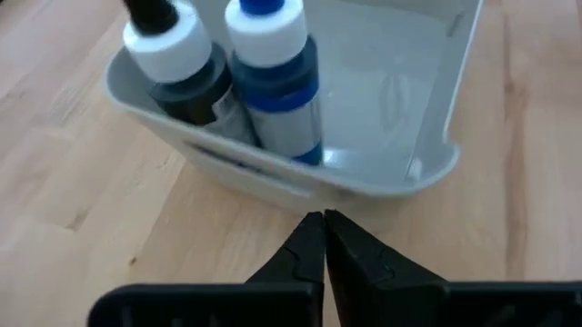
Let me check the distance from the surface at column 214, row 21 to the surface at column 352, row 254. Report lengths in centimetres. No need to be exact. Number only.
17

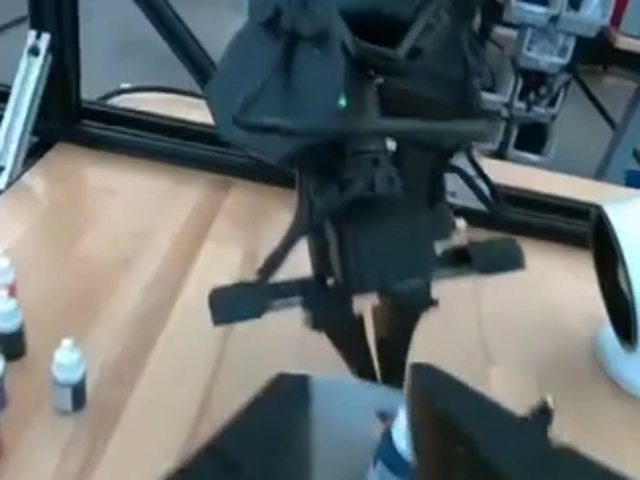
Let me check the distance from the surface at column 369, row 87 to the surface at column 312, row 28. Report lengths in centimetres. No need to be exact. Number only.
4

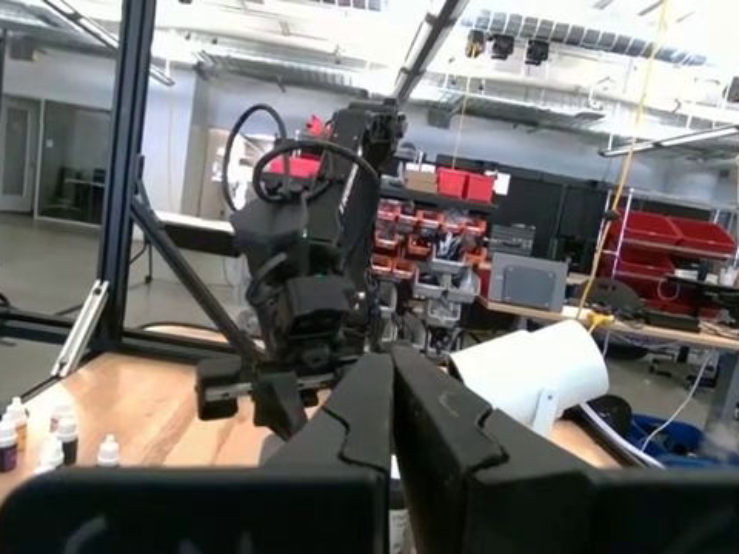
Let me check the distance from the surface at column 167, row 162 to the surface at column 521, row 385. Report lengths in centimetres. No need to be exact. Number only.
472

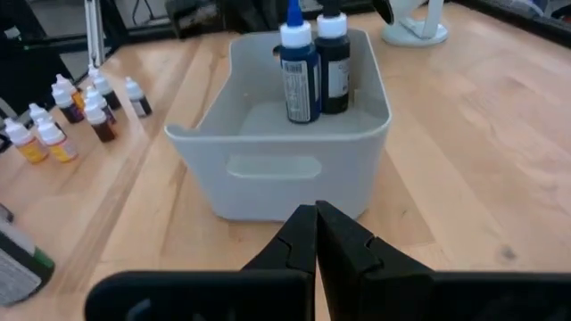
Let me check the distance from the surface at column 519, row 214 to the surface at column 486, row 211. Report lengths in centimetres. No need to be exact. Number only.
2

